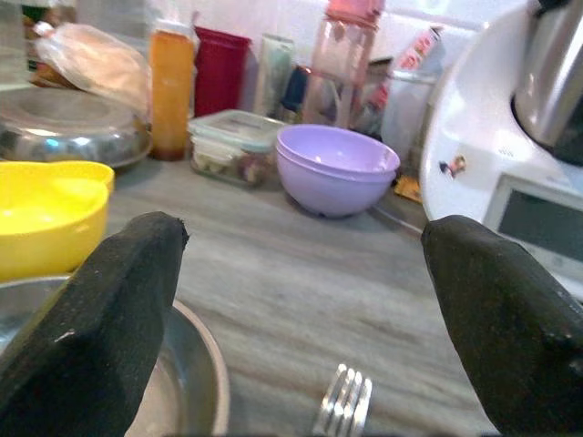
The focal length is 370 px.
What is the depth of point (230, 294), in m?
0.27
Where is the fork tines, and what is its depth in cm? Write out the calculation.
Location: (345, 401)
Opposite edges: (323, 397), (368, 412)
Size in the image = √((368 - 323)² + (412 - 397)²) = 47 px
True size ≈ 2.6 cm
Distance = focal length × true size / size in the image = 370 × 2.6 / 47 = 20.5 cm
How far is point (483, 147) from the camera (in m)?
0.39
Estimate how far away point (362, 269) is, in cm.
33.9
